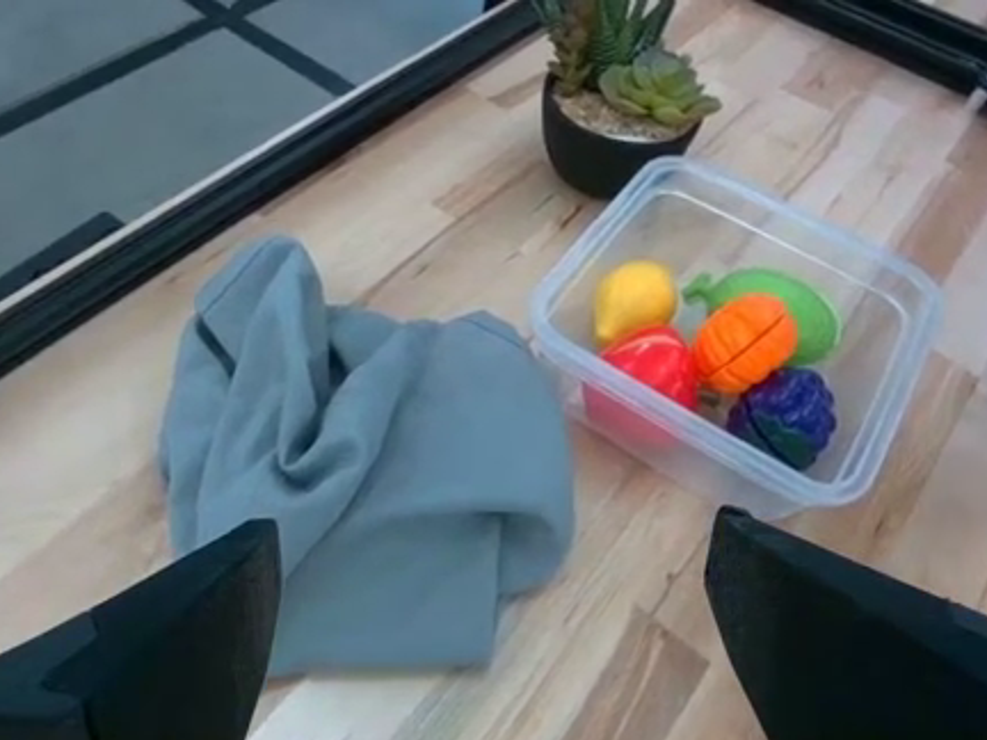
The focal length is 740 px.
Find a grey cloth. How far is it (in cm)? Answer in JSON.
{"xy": [364, 425], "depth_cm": 30.2}
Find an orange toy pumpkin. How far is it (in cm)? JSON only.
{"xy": [745, 343], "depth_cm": 35.9}
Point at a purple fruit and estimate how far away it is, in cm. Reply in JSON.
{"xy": [782, 414], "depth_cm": 35.2}
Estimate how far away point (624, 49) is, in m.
0.45
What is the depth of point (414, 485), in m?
0.31
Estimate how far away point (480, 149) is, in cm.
51.5
